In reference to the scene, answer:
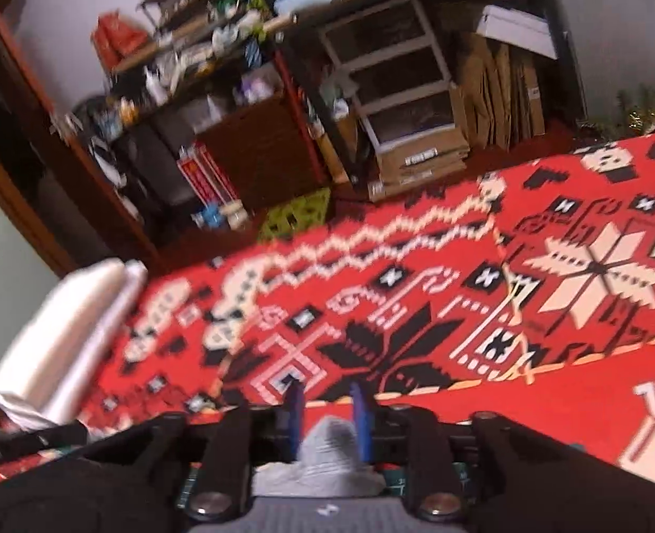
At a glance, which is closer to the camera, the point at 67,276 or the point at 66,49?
the point at 67,276

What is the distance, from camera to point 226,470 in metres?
0.063

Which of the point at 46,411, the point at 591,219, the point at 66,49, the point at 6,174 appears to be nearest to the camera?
the point at 591,219

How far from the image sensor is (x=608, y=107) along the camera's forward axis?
1.049 meters

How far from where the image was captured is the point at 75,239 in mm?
2584

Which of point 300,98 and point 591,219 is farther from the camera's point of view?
point 300,98

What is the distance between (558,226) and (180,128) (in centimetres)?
228.0

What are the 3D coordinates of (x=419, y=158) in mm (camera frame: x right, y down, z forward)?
(363, -432, 1496)

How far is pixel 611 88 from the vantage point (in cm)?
100.2

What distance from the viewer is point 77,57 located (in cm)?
180.0

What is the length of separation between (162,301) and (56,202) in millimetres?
2812

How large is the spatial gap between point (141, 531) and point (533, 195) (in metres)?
0.330

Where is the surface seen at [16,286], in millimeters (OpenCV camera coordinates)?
(-1383, 61, 1339)

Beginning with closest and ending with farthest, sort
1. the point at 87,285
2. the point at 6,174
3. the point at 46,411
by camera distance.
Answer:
the point at 46,411 < the point at 87,285 < the point at 6,174

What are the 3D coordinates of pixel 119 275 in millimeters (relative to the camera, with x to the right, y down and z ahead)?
(-272, 8, 461)

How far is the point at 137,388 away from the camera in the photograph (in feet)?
1.104

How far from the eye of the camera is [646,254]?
0.192 meters

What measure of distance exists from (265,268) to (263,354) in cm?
12.1

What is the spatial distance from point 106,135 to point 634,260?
227.4 centimetres

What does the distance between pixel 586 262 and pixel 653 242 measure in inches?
2.17

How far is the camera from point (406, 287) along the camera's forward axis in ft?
0.922

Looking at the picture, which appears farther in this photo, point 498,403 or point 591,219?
point 591,219

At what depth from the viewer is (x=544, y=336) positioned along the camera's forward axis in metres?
0.194
